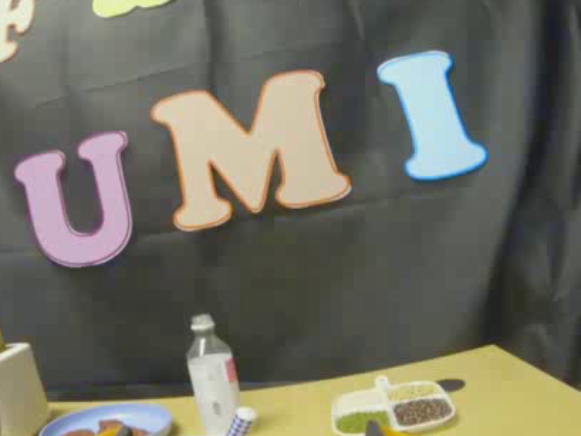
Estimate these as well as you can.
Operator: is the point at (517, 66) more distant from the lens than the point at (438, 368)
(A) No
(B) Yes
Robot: (B) Yes
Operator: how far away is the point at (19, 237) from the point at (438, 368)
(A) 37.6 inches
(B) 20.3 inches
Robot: (A) 37.6 inches
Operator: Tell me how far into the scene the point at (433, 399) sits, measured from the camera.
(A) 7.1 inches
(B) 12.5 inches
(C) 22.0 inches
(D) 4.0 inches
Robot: (C) 22.0 inches
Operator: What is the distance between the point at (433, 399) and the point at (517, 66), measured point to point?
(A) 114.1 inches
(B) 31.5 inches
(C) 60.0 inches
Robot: (B) 31.5 inches
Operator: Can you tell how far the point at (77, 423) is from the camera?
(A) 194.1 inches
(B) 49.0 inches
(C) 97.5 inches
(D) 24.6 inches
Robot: (D) 24.6 inches
